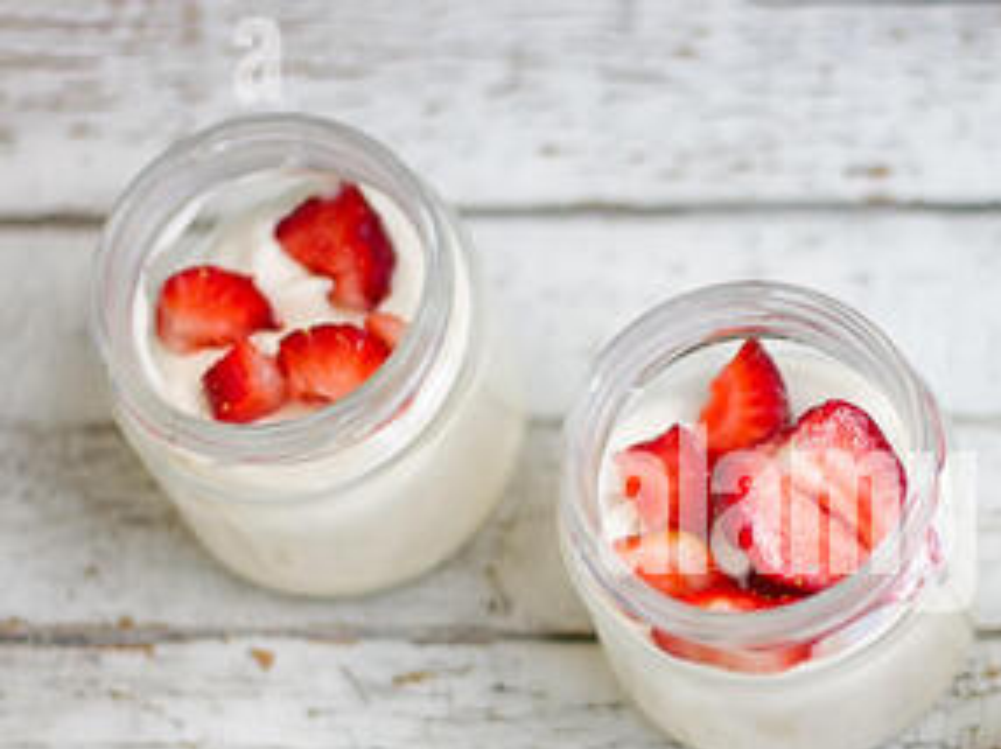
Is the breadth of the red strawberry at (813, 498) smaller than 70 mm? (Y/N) Y
